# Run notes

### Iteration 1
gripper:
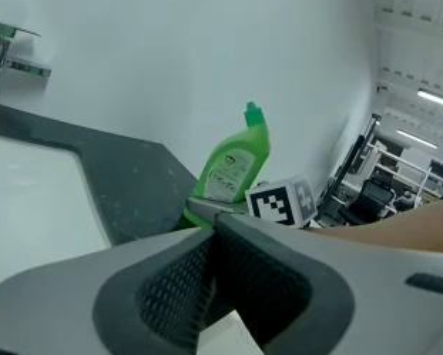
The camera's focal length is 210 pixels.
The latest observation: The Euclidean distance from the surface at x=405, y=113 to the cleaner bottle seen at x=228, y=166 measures 18.0 feet.
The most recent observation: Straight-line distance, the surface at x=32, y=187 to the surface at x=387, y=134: 20.5 feet.

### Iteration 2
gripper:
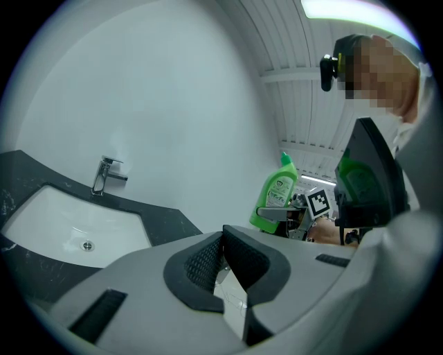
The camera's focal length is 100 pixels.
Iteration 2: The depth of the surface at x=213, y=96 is 2.2 feet.
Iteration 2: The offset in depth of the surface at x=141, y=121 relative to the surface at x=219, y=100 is -1.1 feet.
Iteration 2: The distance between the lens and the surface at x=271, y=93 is 4.5 feet.
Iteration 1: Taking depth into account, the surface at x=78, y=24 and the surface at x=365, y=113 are 13.7 feet apart.
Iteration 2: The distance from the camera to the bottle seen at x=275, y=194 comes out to 0.9 feet.
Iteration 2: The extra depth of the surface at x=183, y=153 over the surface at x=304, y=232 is 1.4 feet.
